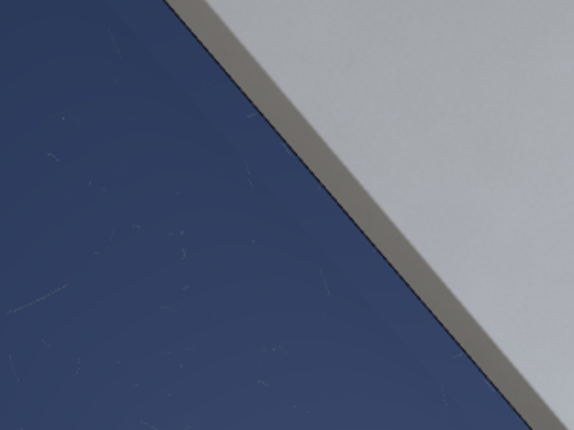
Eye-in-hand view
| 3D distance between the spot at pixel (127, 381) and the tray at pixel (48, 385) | 1.6 cm. |
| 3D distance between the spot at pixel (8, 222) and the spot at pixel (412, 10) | 8.5 cm. |
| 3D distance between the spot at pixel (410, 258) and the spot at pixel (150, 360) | 5.5 cm. |
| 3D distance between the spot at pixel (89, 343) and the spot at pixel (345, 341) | 5.0 cm. |
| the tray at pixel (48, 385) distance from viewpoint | 19.1 cm. |
